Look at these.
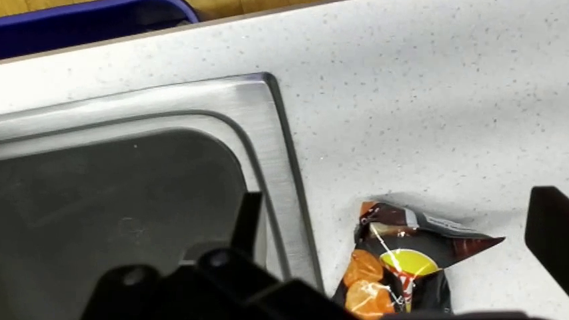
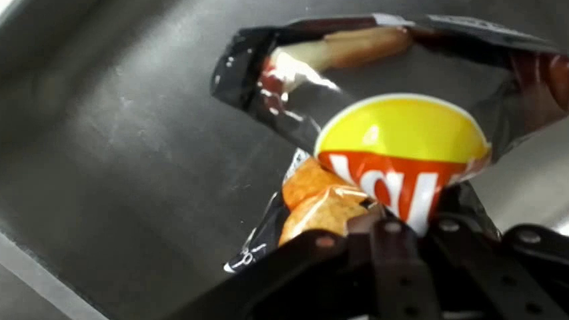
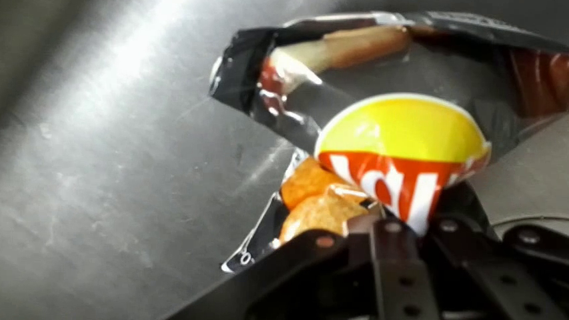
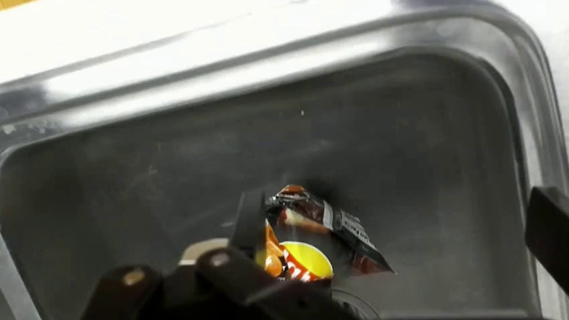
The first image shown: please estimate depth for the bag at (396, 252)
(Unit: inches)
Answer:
14.5 inches.
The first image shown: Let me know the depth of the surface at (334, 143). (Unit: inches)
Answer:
Around 16.1 inches.
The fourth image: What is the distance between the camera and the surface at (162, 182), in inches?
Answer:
Close to 18.4 inches.
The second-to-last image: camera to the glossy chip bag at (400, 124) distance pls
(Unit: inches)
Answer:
Approximately 4.9 inches.
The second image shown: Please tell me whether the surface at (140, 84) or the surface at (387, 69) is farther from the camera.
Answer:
The surface at (140, 84), by depth.
